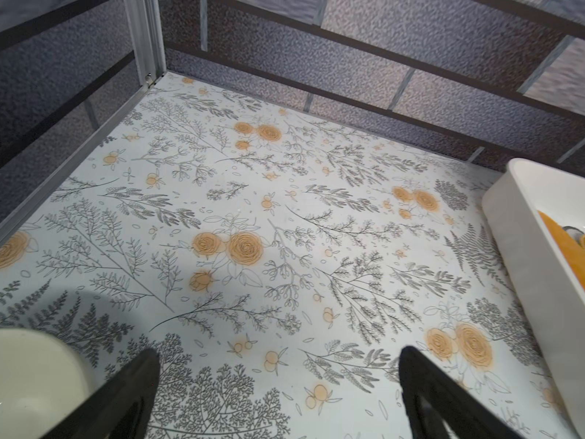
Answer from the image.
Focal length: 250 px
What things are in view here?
A flower-patterned surface, a white container with something orange inside, a pale rounded object, two dark gripper tips and brick-patterned walls.
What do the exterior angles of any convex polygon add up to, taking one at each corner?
They always add up to 360 degrees.
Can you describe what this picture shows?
A robot's dark gripper tips reach over a white surface printed with grey plants and orange flowers, with a white container at the right, a pale rounded object at the lower left, and brick-patterned walls behind.
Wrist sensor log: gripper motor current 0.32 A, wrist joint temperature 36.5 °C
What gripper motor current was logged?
0.32 A
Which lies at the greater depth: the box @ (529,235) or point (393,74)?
point (393,74)
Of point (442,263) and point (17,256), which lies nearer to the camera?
point (17,256)
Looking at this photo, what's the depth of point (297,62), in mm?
around 426 millimetres
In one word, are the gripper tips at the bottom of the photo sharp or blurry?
Blurry
